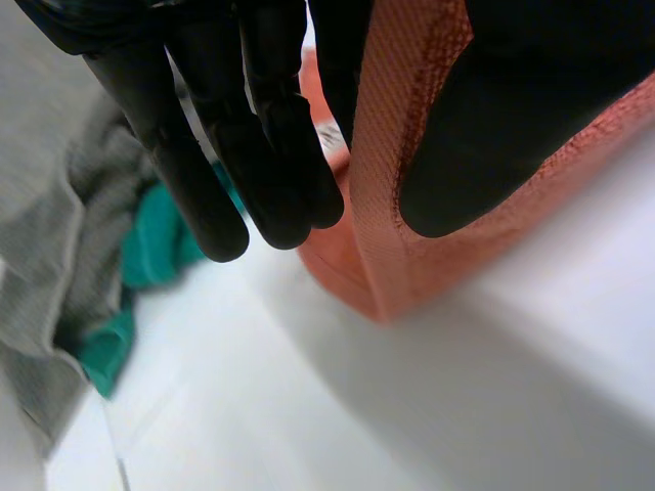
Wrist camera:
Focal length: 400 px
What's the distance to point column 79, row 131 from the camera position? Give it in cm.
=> Estimated at 32.2 cm.
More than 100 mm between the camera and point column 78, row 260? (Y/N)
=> Y
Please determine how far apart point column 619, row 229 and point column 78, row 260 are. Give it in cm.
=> 35.5 cm
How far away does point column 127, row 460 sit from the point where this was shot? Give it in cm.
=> Close to 26.4 cm.
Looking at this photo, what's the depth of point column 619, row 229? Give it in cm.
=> It's 16.6 cm away.
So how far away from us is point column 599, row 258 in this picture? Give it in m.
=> 0.165 m, roughly.
